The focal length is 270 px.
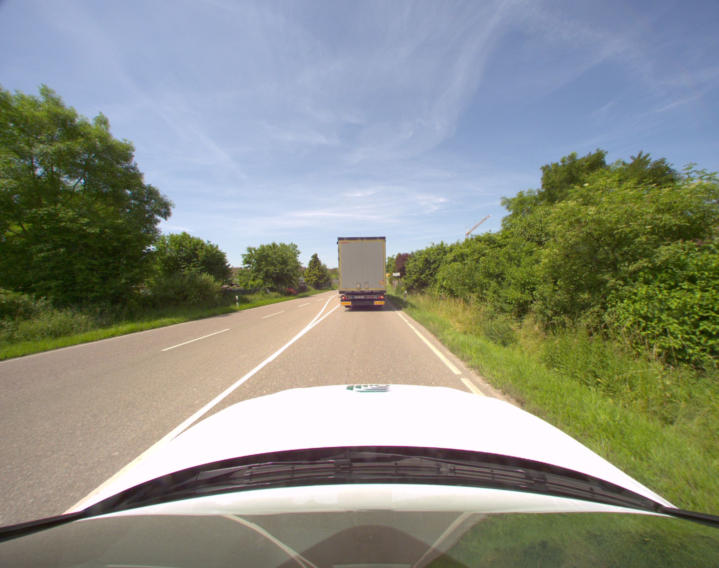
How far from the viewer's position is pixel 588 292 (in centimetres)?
620

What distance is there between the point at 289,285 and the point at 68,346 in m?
25.1

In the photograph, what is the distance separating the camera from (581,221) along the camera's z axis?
5.82 m

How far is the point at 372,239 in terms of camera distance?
1416cm

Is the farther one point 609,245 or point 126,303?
point 126,303

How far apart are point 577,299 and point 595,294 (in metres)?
0.61

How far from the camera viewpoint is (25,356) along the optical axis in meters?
6.83

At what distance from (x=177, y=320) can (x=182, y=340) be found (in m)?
5.83

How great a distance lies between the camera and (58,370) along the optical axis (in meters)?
5.25

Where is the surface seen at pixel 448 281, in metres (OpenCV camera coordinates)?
(3.87, -0.04, 12.33)

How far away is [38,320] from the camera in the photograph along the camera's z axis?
9566 millimetres

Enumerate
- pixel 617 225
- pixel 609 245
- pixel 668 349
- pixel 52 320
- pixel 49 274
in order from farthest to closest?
pixel 49 274, pixel 52 320, pixel 609 245, pixel 617 225, pixel 668 349

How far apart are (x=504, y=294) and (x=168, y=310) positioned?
16.6 meters

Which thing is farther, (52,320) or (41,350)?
(52,320)

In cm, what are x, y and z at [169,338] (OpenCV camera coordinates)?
(-596, 169, 821)

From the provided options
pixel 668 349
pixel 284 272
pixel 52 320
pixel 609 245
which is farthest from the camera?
pixel 284 272

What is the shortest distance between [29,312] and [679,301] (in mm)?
18030

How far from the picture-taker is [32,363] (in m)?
6.06

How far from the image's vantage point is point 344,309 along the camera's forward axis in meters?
15.4

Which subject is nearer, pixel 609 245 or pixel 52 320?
pixel 609 245

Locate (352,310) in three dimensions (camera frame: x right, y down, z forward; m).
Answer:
(-0.67, 1.53, 14.77)

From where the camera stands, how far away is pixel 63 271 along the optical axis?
11.1 metres

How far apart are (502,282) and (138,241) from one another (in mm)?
16291
